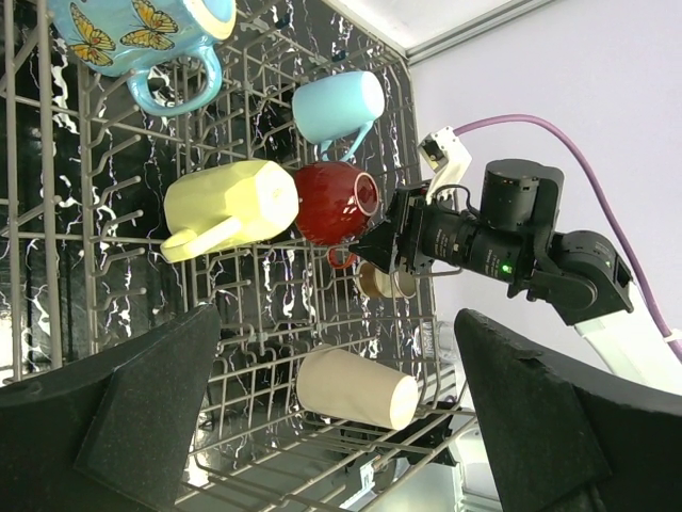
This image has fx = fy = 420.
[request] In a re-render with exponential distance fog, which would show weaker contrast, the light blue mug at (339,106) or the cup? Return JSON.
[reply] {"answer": "the light blue mug"}
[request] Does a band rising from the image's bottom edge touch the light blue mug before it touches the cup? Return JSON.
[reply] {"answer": "no"}
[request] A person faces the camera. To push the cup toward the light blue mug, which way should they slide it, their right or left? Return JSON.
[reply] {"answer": "left"}
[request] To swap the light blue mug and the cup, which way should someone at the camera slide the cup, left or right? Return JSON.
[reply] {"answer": "right"}
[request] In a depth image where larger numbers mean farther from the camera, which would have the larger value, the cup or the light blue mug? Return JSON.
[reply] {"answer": "the light blue mug"}
